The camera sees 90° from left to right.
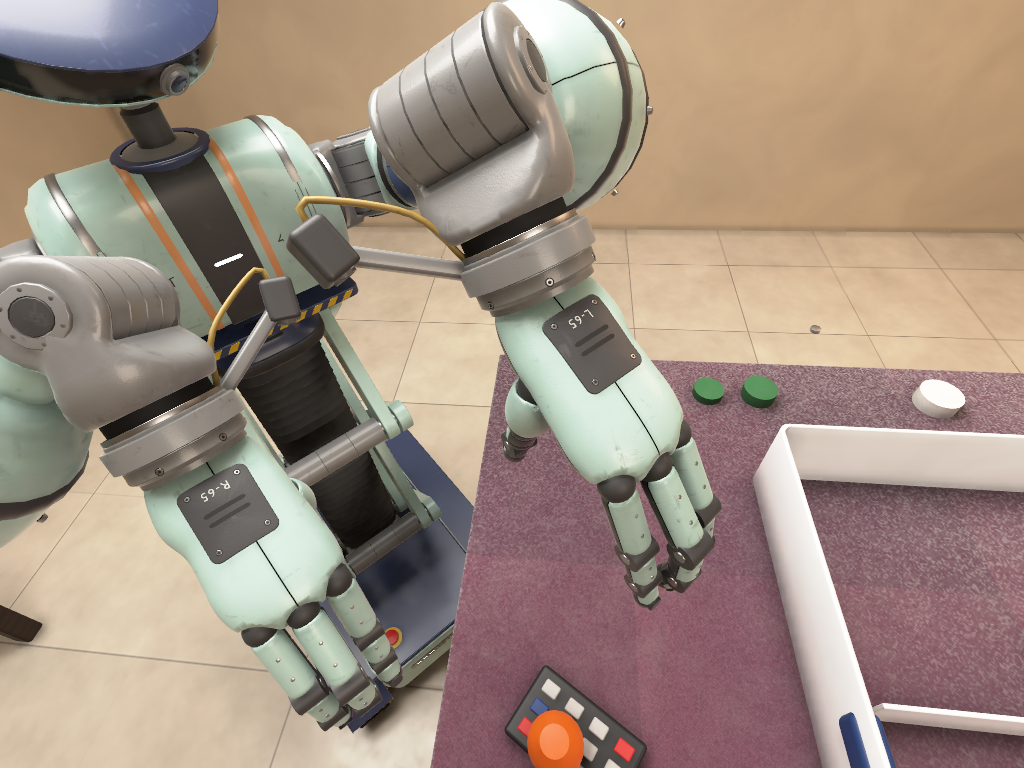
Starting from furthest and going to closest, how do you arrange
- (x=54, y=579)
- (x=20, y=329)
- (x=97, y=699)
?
(x=54, y=579) → (x=97, y=699) → (x=20, y=329)

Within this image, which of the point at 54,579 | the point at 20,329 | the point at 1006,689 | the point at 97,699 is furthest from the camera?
the point at 54,579

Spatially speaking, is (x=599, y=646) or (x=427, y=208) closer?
(x=427, y=208)

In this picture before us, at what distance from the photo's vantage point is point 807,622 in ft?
1.84

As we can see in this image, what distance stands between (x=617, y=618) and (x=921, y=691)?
32.9 cm

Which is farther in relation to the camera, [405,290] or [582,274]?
[405,290]

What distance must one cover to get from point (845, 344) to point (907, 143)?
967mm

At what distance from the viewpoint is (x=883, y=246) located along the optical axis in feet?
7.80

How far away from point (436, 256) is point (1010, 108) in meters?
2.44

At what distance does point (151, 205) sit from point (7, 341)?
397mm

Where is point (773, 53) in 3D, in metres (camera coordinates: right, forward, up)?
(1.010, 1.970, 1.277)

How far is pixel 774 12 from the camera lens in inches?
73.85

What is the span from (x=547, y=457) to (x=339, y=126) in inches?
86.76

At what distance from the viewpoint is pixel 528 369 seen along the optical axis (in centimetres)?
23.0

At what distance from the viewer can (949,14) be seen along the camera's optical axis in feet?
6.00

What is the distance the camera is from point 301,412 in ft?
2.87

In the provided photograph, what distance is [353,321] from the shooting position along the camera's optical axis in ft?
7.25

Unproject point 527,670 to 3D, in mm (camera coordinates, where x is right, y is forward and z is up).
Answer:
(18, 590, -331)

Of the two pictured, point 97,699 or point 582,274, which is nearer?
point 582,274

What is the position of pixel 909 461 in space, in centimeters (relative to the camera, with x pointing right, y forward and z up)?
(53.2, 68.2, -10.4)

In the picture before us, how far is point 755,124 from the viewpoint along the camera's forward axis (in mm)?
2163

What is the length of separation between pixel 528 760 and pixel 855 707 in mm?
319

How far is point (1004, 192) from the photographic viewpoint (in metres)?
2.26
